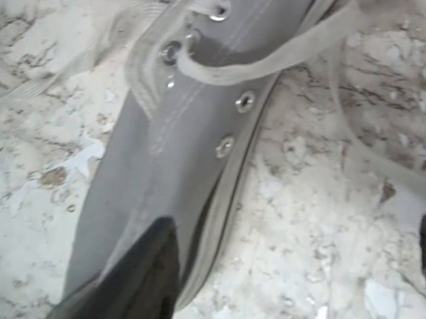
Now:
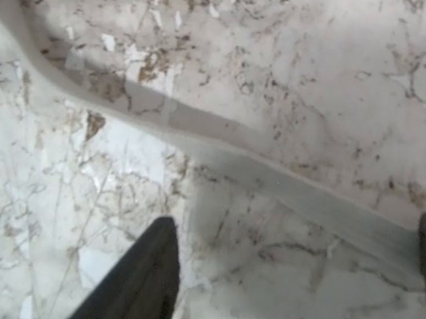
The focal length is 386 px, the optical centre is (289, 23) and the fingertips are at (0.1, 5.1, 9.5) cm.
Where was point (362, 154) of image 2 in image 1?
out of view
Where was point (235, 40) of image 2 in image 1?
out of view
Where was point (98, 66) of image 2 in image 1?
[395, 153]
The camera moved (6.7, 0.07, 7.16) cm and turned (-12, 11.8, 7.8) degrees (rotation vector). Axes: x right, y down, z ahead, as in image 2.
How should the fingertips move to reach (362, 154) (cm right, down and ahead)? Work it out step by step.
Same point in image 1: out of view, so can't triangulate
Estimated depth ~ 10.1 cm
Right of the camera ~ 1.9 cm
Down from the camera ~ 3.2 cm
Offset = (right, down, depth) - fingertips = (1.9, 3.2, 10.1) - (0.1, 5.1, 9.5) = (1.8, -1.9, 0.6) cm
Would the fingertips close on that exact spot? maybe
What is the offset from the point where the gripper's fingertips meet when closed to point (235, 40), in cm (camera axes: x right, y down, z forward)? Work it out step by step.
Same point in image 1: out of view, so can't triangulate
Estimated depth ~ 10.3 cm
Right of the camera = (x - centre x) * depth / focal length = (235 - 289) * 10.3 / 386 = -1.4 cm
Down from the camera = (y - centre y) * depth / focal length = (40 - 23) * 10.3 / 386 = 0.5 cm
Offset = (right, down, depth) - fingertips = (-1.4, 0.5, 10.3) - (0.1, 5.1, 9.5) = (-1.5, -4.6, 0.8) cm
Would the fingertips close on that exact spot? no
